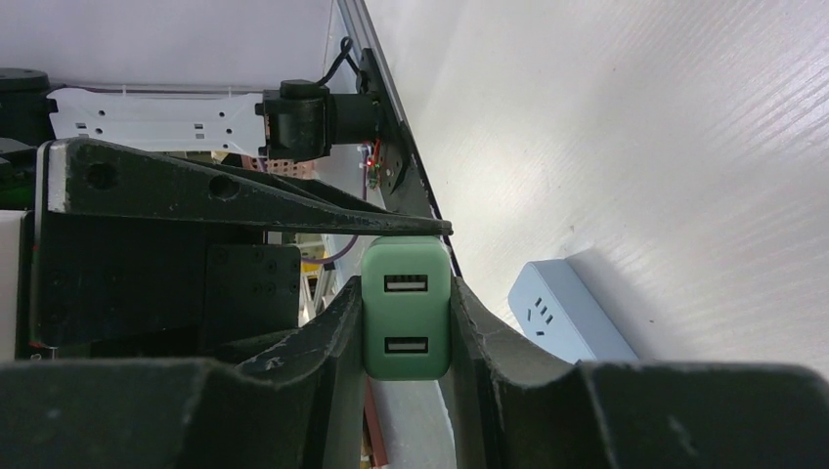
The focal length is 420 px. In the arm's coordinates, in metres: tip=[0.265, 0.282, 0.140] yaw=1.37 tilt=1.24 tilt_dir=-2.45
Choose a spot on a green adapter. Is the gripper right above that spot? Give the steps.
Green adapter: pixel (407, 274)
Spot straight below the gripper: (663, 243)
Error right in the picture ≈ 0.025 m (as if seen from straight overhead; perspective puts the point's pixel left of the landing spot)
Error up in the picture ≈ 0.013 m (as if seen from straight overhead; perspective puts the point's pixel below the landing spot)
Picture right, in the arm's axes = (cos(yaw), sin(yaw)) = (cos(1.37), sin(1.37)) = (0.199, 0.980)
Picture up, in the arm's axes = (-sin(yaw), cos(yaw)) = (-0.980, 0.199)
Move = error right × picture right + error up × picture up = 0.025 × (0.199, 0.980) + 0.013 × (-0.980, 0.199) = (-0.008, 0.027) m
New position = tip + move = (0.265, 0.282) + (-0.008, 0.027) = (0.257, 0.309) m
Length of the move = √((-0.008)² + 0.027²) = 0.028 m
Lined up (within 0.02 m)? 0.028 ≥ 0.02, so no
